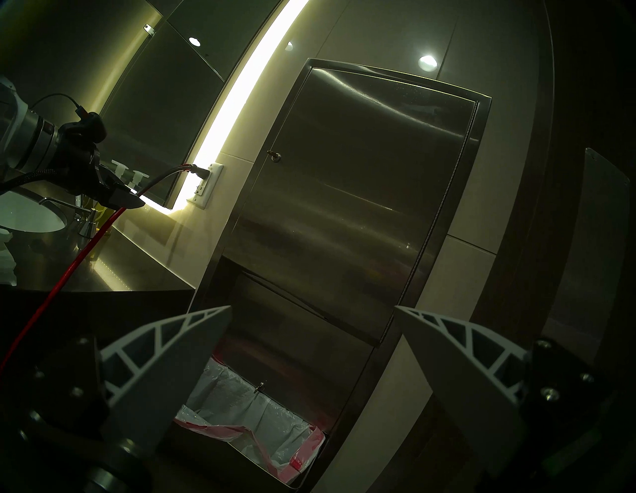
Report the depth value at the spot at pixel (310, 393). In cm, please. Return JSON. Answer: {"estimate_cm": 50.0}
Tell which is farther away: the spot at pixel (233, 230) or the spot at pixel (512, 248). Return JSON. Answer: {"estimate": "spot at pixel (233, 230)"}
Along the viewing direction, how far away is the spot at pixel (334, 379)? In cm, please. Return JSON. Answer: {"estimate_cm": 47.4}
